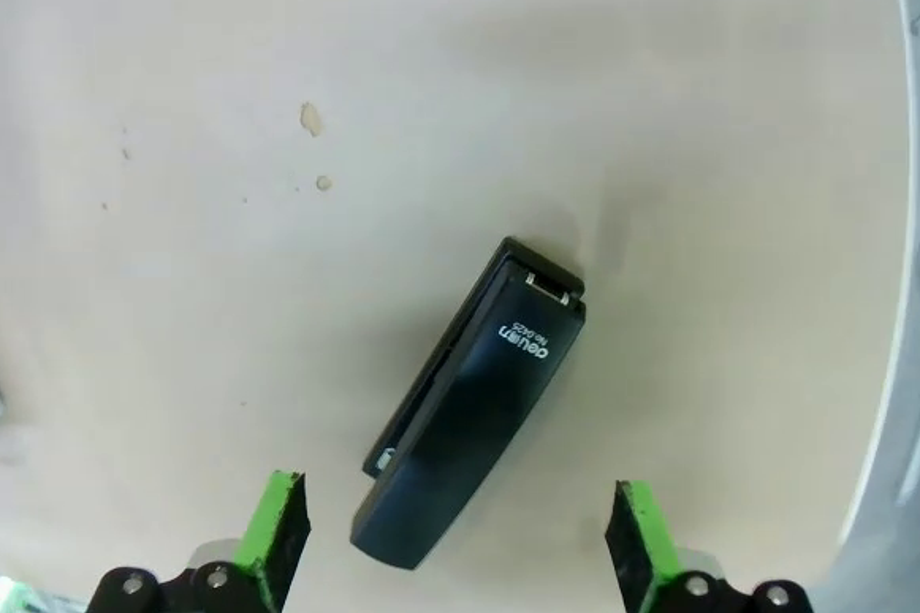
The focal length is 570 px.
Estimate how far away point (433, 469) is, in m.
0.179
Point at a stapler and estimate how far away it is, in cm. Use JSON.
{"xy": [471, 399], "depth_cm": 17.2}
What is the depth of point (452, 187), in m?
0.187
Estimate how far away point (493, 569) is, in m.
0.264
